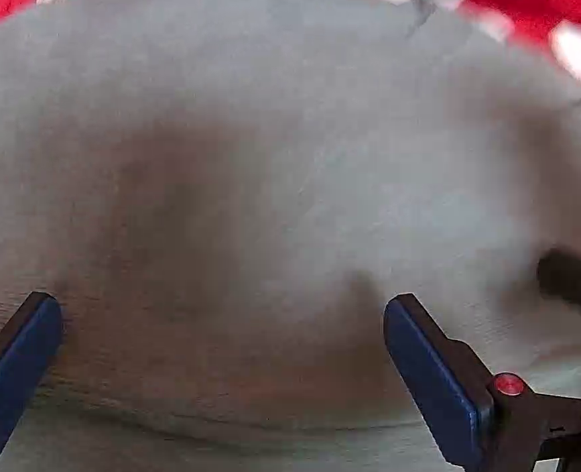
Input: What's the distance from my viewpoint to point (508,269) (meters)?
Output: 0.148 meters.
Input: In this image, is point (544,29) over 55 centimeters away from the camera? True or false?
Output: False
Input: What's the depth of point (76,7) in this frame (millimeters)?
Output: The depth is 170 millimeters.
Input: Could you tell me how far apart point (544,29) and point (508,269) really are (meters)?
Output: Around 0.240 meters.
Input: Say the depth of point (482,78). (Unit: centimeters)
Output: Point (482,78) sits about 20.3 centimeters away.
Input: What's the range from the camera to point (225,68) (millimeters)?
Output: 170 millimeters from the camera.
